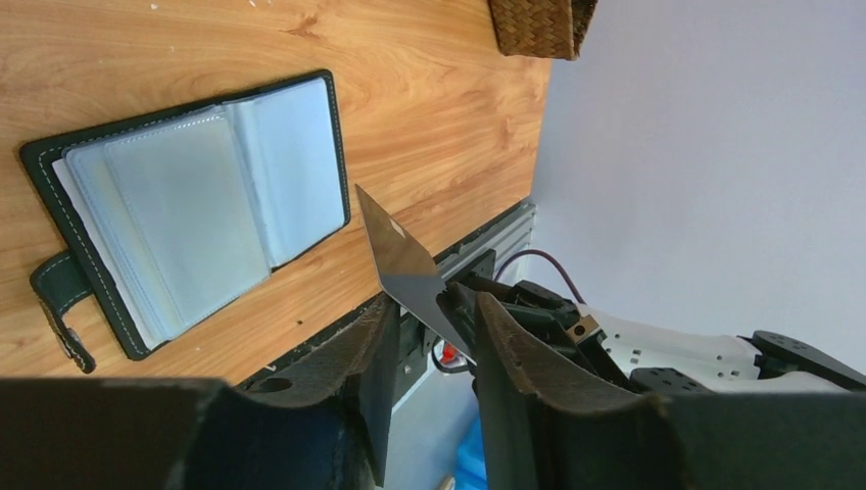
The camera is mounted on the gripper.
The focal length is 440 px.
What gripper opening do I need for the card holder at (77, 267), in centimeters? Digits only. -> 9.7
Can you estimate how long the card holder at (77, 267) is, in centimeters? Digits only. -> 16.2
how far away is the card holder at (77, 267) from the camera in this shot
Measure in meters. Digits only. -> 0.172
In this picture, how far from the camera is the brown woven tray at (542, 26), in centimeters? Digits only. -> 42.1
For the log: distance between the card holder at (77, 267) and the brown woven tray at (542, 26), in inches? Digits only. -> 16.2
